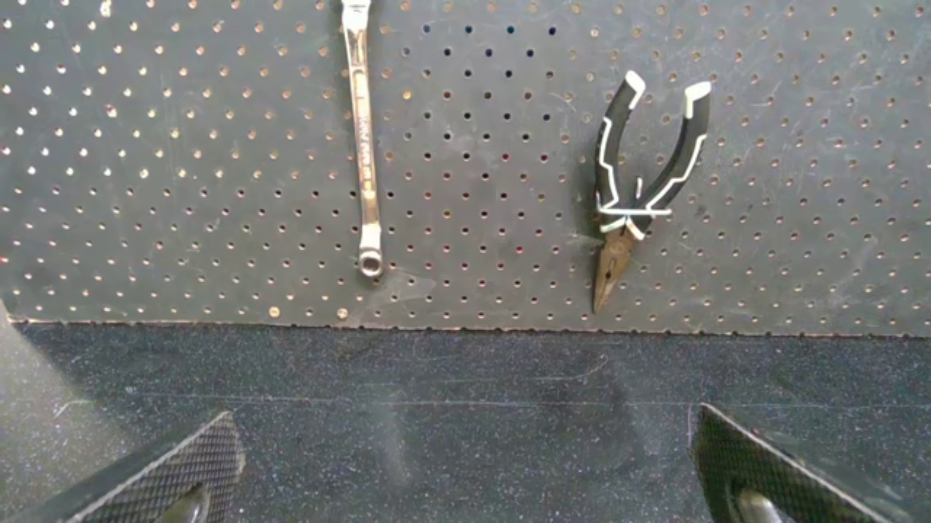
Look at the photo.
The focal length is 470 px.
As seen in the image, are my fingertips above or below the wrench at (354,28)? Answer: Below.
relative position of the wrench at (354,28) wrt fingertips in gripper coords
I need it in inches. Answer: Left by 3.0 inches, then up by 2.9 inches, then forward by 9.4 inches.
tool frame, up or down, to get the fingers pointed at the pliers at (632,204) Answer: Down.
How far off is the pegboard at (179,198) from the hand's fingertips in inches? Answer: 12.3 inches.
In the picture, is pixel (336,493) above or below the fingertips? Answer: Below.
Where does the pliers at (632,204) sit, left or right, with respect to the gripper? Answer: Right.
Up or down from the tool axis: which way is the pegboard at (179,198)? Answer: Down.
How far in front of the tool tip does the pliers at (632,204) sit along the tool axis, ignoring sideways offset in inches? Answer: 9.5 inches.
